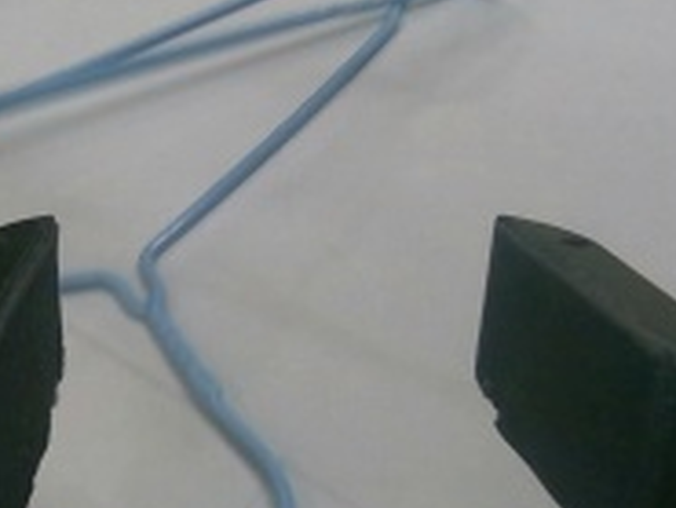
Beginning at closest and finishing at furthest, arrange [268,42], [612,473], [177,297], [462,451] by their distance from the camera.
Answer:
[612,473] < [462,451] < [177,297] < [268,42]

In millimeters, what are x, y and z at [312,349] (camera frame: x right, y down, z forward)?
(-7, 25, 208)

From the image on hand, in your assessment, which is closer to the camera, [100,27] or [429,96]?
[429,96]

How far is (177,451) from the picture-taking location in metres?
0.191

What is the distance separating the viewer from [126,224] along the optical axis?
0.774ft

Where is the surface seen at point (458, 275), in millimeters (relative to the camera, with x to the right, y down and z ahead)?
(31, 6, 222)

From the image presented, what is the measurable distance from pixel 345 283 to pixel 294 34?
112mm

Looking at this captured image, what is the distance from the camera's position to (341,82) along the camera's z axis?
27.0 cm

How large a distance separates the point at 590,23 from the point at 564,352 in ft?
0.731

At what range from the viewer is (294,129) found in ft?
0.842

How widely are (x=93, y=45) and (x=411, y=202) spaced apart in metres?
0.141

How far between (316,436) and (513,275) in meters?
0.107

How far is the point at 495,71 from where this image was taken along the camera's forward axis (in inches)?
10.72

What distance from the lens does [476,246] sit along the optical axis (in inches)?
8.98

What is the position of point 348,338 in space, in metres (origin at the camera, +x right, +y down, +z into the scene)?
(0.002, 0.022, 0.210)

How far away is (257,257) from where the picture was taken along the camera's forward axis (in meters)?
0.227

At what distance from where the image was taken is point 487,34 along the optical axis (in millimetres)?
284

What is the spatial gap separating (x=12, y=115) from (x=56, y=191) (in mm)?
46

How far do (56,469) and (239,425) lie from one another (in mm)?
47

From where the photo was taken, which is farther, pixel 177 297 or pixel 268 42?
pixel 268 42

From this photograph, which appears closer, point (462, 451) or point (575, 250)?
point (575, 250)

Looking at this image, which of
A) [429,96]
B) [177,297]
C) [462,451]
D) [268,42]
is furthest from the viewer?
[268,42]

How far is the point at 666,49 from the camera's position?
27.5 cm
